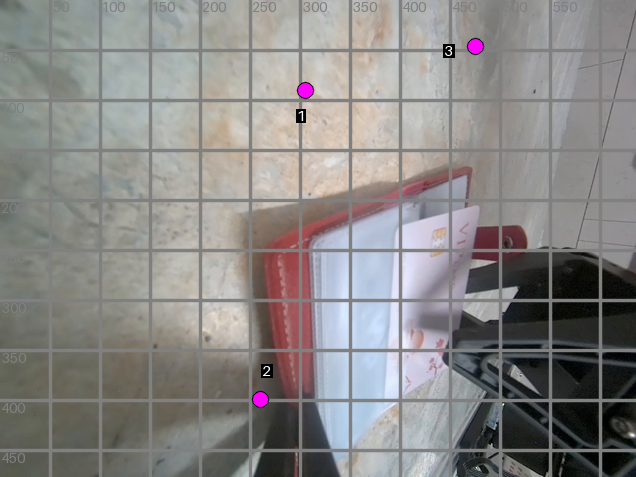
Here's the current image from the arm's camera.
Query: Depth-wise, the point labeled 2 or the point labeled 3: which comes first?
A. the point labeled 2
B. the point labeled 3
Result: A. the point labeled 2
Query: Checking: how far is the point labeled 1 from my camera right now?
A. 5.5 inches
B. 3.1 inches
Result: B. 3.1 inches
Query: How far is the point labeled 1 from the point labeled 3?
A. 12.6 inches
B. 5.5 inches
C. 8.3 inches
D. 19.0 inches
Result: B. 5.5 inches
